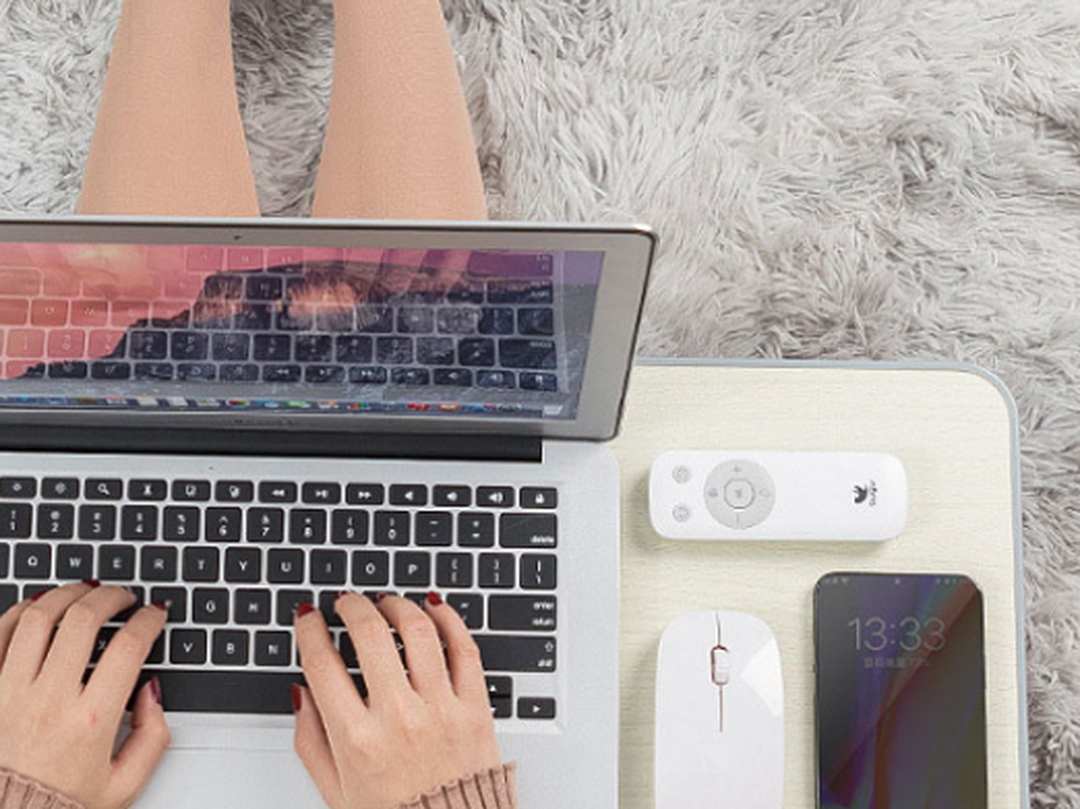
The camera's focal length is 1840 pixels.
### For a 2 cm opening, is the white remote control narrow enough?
Nope.

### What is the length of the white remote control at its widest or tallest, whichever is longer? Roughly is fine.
12 cm end to end.

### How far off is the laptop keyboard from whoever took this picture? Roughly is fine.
The depth is 83 cm.

